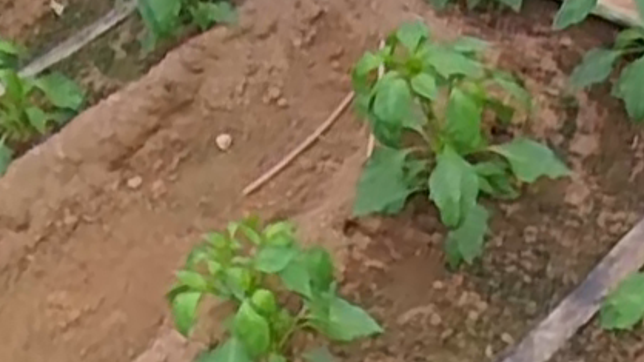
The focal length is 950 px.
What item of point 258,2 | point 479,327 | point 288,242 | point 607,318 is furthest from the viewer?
point 258,2

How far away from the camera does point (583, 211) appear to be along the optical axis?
174.7cm

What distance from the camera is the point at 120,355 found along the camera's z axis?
172.7cm

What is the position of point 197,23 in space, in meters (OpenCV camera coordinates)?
(-0.268, -0.342, 2.074)

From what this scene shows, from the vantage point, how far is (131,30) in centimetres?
224.2

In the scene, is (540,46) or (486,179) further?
(540,46)

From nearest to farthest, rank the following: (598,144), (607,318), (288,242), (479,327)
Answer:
1. (607,318)
2. (288,242)
3. (479,327)
4. (598,144)

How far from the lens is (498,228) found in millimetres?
1705

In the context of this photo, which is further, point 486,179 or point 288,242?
point 486,179

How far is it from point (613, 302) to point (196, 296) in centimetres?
61.3

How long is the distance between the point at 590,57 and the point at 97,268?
1.061 metres

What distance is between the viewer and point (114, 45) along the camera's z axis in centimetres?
225.5

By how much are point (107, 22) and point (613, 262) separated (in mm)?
1274

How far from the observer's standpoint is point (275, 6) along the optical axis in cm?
205.2

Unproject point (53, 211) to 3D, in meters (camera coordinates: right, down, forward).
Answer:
(-0.544, 0.061, 1.980)

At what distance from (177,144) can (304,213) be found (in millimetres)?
371

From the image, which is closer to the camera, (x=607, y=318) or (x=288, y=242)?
(x=607, y=318)

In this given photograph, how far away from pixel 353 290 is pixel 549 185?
16.15 inches

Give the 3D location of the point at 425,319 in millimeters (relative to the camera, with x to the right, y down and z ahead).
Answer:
(182, 241, 1656)

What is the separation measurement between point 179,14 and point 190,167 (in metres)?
0.352

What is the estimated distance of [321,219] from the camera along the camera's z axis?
1756 millimetres

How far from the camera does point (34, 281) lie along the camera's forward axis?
1904 mm

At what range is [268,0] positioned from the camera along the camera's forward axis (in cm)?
204.2
